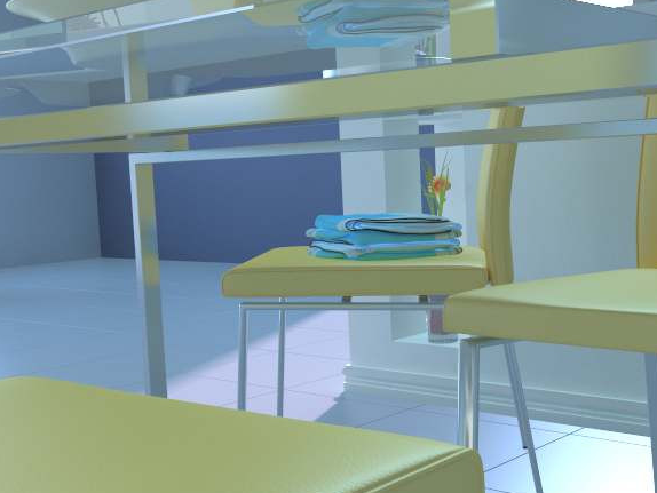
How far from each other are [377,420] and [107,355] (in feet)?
3.99

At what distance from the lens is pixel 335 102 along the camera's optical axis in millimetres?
402

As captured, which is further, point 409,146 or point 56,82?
point 409,146

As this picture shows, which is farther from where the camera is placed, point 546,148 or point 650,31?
point 546,148

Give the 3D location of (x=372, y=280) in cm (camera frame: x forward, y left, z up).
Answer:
(146, -6, -5)

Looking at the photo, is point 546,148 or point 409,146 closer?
point 409,146

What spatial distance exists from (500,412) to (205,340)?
1367 mm

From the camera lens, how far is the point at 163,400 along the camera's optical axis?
2.09 feet

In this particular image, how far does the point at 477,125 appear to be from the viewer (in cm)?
206

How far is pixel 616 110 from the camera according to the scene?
6.06 feet

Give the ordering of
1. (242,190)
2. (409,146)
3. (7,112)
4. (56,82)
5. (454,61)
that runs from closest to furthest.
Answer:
(454,61) → (56,82) → (7,112) → (409,146) → (242,190)

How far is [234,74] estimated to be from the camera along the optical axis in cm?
64

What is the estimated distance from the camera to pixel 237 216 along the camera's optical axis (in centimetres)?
590

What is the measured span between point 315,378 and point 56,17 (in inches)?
80.7

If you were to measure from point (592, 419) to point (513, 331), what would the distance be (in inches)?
39.5

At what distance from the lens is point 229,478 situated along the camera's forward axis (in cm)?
45

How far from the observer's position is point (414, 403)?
221 centimetres

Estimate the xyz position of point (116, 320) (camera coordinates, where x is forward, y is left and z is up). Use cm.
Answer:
(376, 78, -27)

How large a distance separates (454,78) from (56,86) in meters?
0.38

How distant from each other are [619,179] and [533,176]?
0.60 ft

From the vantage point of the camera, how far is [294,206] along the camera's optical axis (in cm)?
557

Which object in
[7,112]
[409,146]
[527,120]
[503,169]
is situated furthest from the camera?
[527,120]

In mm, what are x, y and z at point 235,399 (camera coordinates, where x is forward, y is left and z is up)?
(2343, 214, -353)
